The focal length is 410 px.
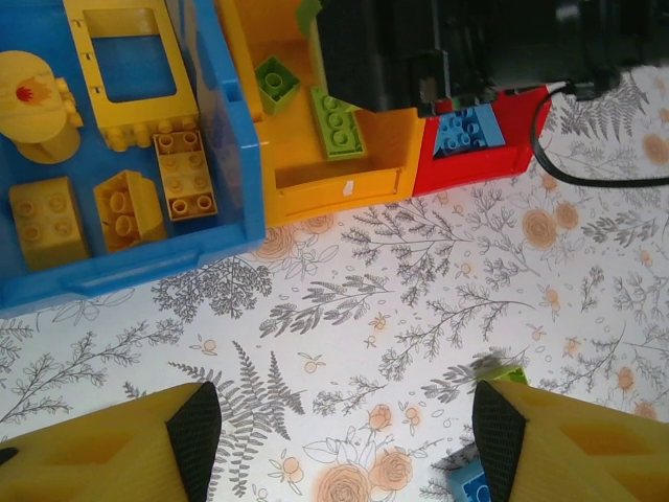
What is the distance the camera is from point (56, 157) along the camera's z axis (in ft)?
0.882

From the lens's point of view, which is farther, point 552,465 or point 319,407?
point 319,407

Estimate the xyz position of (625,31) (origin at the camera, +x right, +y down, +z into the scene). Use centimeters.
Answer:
(9.7, -7.4, 13.6)

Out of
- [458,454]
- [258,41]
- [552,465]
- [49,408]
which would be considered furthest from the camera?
[258,41]

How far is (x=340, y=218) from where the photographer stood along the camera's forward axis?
333 millimetres

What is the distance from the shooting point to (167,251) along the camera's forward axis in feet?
0.771

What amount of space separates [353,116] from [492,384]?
293 millimetres

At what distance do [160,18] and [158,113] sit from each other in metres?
0.077

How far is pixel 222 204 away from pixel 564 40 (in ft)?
0.736

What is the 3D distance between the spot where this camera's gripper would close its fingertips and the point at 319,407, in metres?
0.215

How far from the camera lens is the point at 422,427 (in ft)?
1.027

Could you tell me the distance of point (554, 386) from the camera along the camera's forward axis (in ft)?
1.171

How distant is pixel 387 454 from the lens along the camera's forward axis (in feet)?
0.985

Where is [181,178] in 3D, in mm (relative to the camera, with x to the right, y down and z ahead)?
(-108, -50, 279)

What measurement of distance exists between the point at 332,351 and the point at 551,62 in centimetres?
22.9

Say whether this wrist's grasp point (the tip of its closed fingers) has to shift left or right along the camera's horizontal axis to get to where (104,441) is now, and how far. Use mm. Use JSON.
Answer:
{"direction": "left", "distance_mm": 43}

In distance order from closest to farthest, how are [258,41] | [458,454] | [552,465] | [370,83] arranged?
[552,465] → [370,83] → [458,454] → [258,41]

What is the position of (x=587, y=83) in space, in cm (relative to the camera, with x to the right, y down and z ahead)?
(9.8, -6.6, 15.7)

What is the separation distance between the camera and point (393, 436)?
1.000 ft

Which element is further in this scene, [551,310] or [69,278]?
[551,310]

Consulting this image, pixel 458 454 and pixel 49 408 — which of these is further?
pixel 458 454

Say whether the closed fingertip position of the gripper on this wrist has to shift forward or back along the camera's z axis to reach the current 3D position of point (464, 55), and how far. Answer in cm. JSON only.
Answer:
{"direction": "forward", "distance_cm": 6.5}

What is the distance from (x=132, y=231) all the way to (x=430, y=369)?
24.0 cm

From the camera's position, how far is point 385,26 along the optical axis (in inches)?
6.91

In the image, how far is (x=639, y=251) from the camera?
42.6cm

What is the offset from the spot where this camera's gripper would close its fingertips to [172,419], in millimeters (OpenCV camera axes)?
(-31, -4, -22)

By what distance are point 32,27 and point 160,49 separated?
85 millimetres
